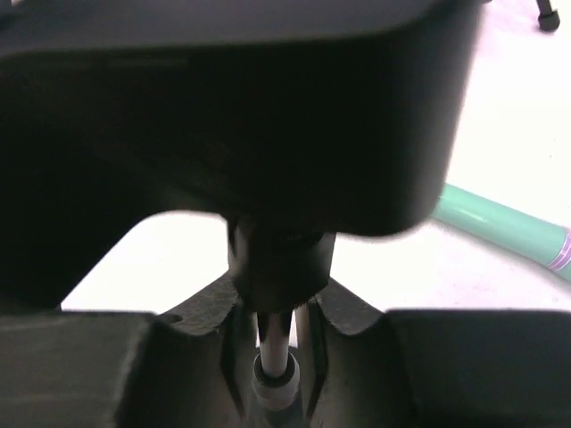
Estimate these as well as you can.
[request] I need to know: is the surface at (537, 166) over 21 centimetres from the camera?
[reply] Yes.
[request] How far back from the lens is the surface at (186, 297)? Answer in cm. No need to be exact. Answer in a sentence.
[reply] The surface at (186, 297) lies at roughly 33 centimetres from the camera.
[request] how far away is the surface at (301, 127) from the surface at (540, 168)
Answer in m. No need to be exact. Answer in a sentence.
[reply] The estimated distance from the surface at (301, 127) to the surface at (540, 168) is 0.37 metres.
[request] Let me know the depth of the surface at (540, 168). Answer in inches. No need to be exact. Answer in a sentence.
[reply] In camera coordinates, the surface at (540, 168) has a depth of 13 inches.
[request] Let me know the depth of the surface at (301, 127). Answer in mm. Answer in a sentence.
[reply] The distance between the lens and the surface at (301, 127) is 45 millimetres.
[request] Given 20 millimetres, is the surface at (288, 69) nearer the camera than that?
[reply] No.
